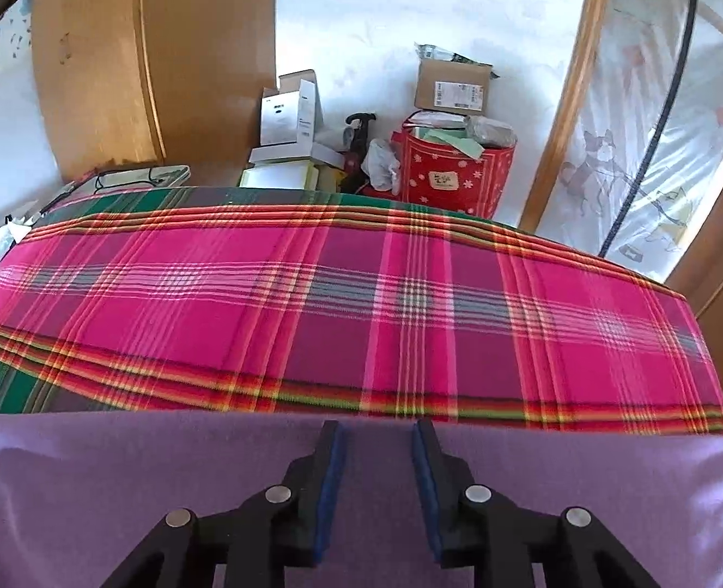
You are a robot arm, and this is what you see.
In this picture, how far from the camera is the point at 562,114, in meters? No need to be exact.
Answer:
0.77 m
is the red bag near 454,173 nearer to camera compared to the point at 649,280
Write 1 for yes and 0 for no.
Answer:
0
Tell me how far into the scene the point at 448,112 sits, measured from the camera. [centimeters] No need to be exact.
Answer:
80 cm
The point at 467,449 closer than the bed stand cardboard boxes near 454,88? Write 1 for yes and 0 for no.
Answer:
1
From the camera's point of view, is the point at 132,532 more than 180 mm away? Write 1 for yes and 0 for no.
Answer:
0
